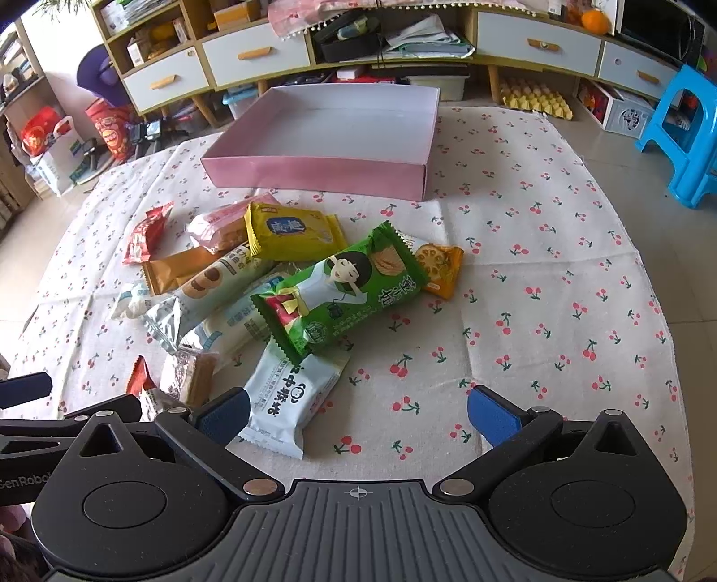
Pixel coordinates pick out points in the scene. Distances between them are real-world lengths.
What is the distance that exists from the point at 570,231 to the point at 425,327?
178mm

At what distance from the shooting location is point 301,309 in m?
0.205

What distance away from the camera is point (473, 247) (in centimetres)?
27.4

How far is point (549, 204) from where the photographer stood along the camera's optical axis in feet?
0.950

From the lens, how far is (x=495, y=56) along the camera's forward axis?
797 millimetres

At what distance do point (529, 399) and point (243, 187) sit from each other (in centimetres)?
35.4

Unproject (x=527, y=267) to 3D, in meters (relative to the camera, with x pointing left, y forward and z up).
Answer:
(-0.142, 0.256, 0.035)

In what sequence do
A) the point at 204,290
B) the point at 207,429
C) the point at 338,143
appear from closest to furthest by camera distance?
the point at 207,429
the point at 204,290
the point at 338,143

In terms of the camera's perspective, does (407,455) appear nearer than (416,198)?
Yes

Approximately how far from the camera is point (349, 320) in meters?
0.214

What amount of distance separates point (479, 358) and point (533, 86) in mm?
1355

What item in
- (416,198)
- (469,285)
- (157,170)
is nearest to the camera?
(469,285)

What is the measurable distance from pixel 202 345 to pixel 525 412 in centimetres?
22.6

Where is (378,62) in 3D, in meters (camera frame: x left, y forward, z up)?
(-0.062, 0.869, 0.800)

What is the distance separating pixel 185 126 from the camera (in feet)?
3.620

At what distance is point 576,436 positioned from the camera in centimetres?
7.3

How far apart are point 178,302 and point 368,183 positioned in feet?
0.666

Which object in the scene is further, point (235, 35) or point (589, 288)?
point (235, 35)

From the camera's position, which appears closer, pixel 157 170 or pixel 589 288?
pixel 589 288

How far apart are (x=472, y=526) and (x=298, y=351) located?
0.590ft

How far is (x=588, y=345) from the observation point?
0.214 m

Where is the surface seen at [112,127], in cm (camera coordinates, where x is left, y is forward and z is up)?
(111.1, 102.7, 81.8)

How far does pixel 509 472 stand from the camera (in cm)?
6.1
